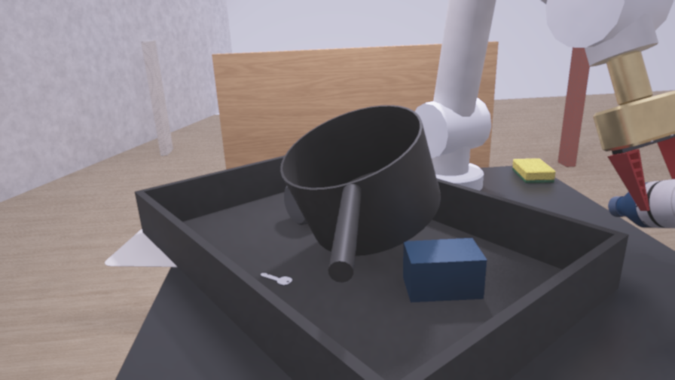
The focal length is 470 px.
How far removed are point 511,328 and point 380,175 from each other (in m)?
0.217

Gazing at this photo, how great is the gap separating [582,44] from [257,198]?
603mm

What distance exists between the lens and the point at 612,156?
1.998 feet

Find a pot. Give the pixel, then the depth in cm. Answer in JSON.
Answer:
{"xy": [382, 193], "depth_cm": 56.5}

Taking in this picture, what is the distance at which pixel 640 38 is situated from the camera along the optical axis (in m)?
0.578

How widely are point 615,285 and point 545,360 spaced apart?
0.584 ft

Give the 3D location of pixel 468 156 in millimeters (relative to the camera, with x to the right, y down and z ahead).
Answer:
(254, -65, 919)

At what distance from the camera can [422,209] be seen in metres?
0.608

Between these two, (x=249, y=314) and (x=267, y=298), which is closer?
(x=267, y=298)

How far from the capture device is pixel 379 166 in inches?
29.97

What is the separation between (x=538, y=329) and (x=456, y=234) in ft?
0.948

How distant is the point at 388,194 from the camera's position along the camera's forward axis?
0.569m

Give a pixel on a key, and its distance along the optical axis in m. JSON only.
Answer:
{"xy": [279, 281], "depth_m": 0.629}

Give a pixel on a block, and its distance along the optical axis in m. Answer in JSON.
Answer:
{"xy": [444, 270], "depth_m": 0.564}

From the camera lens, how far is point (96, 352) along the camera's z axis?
1.502 m

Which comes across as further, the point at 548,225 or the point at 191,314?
the point at 548,225

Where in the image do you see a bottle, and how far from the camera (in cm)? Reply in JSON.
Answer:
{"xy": [657, 204], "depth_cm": 59.3}

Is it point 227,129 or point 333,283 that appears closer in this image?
point 333,283

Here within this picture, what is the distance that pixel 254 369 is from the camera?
48.5cm

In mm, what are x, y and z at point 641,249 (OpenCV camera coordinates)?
(443, 86, 690)

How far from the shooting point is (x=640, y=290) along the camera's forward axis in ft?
1.937
